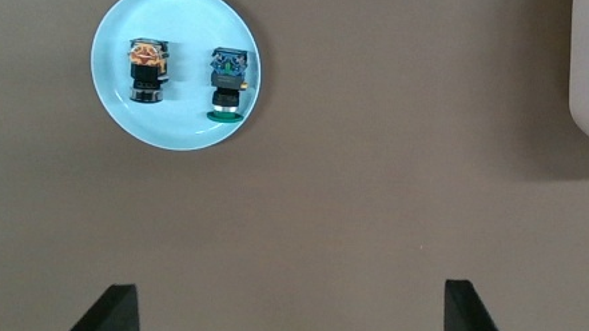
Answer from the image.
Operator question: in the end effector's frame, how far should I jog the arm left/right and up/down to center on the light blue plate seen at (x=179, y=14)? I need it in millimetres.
left by 150 millimetres, up by 116 millimetres
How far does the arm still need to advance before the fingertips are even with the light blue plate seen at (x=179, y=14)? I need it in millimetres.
407 millimetres
